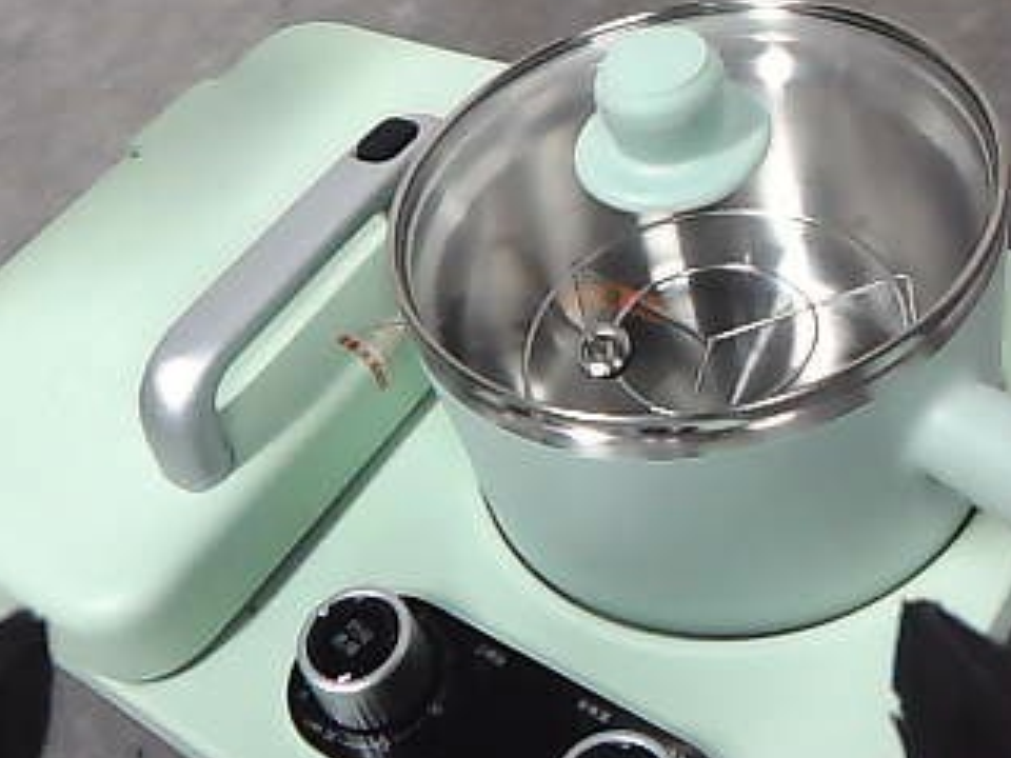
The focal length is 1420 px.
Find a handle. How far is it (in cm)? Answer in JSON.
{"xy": [187, 364], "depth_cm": 40.6}
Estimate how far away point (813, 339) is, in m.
0.355
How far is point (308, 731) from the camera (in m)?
0.386
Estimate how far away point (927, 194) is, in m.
0.367
